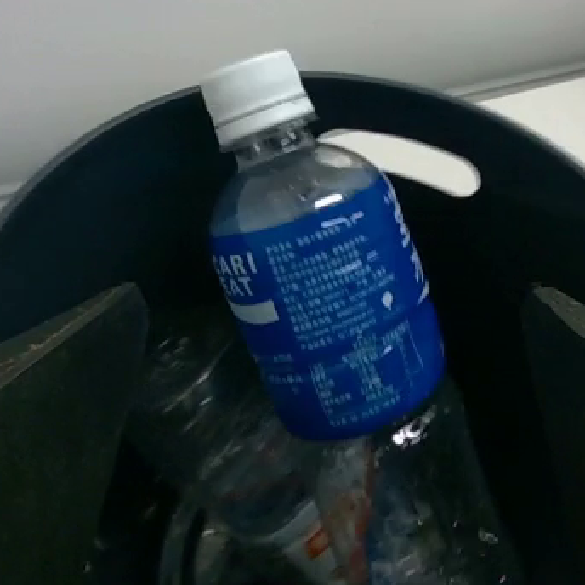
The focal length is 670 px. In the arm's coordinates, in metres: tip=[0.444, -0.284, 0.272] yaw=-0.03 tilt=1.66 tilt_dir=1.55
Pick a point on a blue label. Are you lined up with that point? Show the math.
Blue label: pixel (327, 288)
Where the gripper would land, going straight down: (309, 477)
Gap right in the picture ≈ 0.001 m
Gap up in the picture ≈ 0.029 m
Picture right, in the arm's axes = (cos(yaw), sin(yaw)) = (cos(-0.03), sin(-0.03)) = (1.000, -0.030)
Picture up, in the arm's axes = (-sin(yaw), cos(yaw)) = (0.030, 1.000)
Move = gap right × picture right + gap up × picture up = 0.001 × (1.000, -0.030) + 0.029 × (0.030, 1.000) = (0.002, 0.029) m
Goal = tip + move = (0.444, -0.284) + (0.002, 0.029) = (0.446, -0.255) m
Distance to move = √(0.002² + 0.029²) = 0.029 m
Lined up (within 0.02 m)? 0.029 ≥ 0.02, so no
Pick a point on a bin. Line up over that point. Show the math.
Bin: pixel (114, 211)
Where the gripper would land, going straight down: (309, 477)
Gap right in the picture ≈ -0.069 m
Gap up in the picture ≈ 0.064 m
Picture right, in the arm's axes = (cos(yaw), sin(yaw)) = (cos(-0.03), sin(-0.03)) = (1.000, -0.030)
Picture up, in the arm's axes = (-sin(yaw), cos(yaw)) = (0.030, 1.000)
Move = gap right × picture right + gap up × picture up = -0.069 × (1.000, -0.030) + 0.064 × (0.030, 1.000) = (-0.067, 0.066) m
Goal = tip + move = (0.444, -0.284) + (-0.067, 0.066) = (0.377, -0.218) m
Distance to move = √((-0.067)² + 0.066²) = 0.094 m
Already lined up (within 0.02 m)? 0.094 ≥ 0.02, so no
